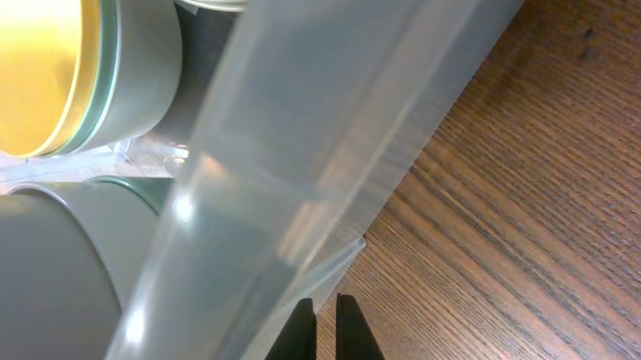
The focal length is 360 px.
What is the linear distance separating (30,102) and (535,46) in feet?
0.89

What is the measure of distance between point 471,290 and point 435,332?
0.085 ft

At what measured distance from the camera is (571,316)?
5.23 inches

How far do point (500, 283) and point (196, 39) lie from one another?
0.664 feet

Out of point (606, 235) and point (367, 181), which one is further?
point (367, 181)

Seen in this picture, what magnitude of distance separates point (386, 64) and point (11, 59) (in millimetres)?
224

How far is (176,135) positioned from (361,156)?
0.13 m

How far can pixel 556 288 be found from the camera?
134mm

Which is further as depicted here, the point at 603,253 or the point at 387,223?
the point at 387,223

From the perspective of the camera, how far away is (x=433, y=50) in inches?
5.79

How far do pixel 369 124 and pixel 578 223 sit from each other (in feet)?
0.29

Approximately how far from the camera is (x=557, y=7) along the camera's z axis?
0.419 ft

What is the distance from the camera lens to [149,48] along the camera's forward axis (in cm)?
19.2

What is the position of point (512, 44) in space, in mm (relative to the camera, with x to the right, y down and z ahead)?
(72, -51, 135)

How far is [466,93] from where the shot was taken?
14.4cm

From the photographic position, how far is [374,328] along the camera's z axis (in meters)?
0.17

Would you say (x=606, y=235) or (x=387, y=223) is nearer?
(x=606, y=235)

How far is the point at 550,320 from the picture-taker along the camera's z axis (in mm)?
136

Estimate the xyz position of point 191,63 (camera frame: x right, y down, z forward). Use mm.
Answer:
(-77, -70, 214)

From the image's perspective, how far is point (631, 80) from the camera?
0.393ft

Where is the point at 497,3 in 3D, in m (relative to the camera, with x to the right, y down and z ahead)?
(0.066, -0.066, 0.135)
